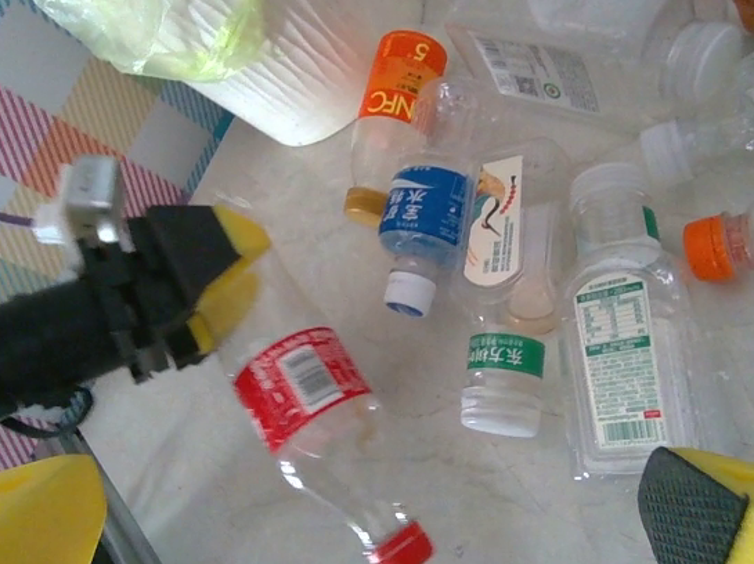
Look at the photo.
Question: Does `assert z(the green-banded bottle at (502, 357)) >= z(the orange-labelled bottle at (401, 79))` pass, with z the distance along the camera's optical axis?
Answer: No.

Question: Tallying items from right to left across the image, does the taller bottle at (624, 357) get tallied before the green-banded bottle at (502, 357)?
Answer: Yes.

Question: If the arm must approach the red-labelled bottle at (302, 380) from the side without crossing over the green-banded bottle at (502, 357) in the image, should it come from the right or left?
Answer: Left.

Question: If you stood in front of the camera looking at it, would the taller bottle at (624, 357) be on your right?
Answer: No.

Question: Should the photographer's focus distance for the blue-labelled bottle at (421, 219) be set nearer or farther compared with that for the taller bottle at (624, 357)?
Answer: Farther.

Question: For a time-of-flight sensor at the lens, would the taller bottle at (624, 357) or the orange-labelled bottle at (401, 79) return its echo later? Answer the orange-labelled bottle at (401, 79) or the taller bottle at (624, 357).
Answer: The orange-labelled bottle.

